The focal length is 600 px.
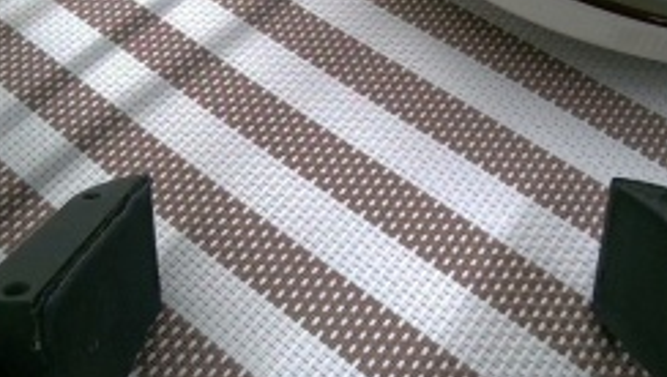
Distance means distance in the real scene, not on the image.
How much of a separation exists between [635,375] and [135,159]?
96 millimetres

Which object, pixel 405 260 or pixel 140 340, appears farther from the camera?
pixel 405 260

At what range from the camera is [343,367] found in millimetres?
96

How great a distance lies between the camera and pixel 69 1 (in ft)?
0.433

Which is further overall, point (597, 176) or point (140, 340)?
point (597, 176)

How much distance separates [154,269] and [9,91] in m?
0.060

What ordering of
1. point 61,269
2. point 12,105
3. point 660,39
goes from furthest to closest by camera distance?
1. point 12,105
2. point 660,39
3. point 61,269

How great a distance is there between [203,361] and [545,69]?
0.090 m

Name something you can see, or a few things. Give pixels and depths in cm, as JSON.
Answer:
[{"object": "striped placemat", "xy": [321, 249], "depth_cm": 10.6}]

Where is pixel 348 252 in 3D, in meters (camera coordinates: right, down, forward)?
(0.003, 0.011, 0.106)

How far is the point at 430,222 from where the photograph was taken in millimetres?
109

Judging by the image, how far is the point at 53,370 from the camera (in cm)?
5.7

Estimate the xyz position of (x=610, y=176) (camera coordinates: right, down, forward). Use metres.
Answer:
(0.053, -0.002, 0.114)

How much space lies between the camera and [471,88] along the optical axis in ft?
0.404

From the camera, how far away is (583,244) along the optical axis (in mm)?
107

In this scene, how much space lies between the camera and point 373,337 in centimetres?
9.9

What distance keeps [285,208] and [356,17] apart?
1.95 inches

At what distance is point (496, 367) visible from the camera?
0.097 meters
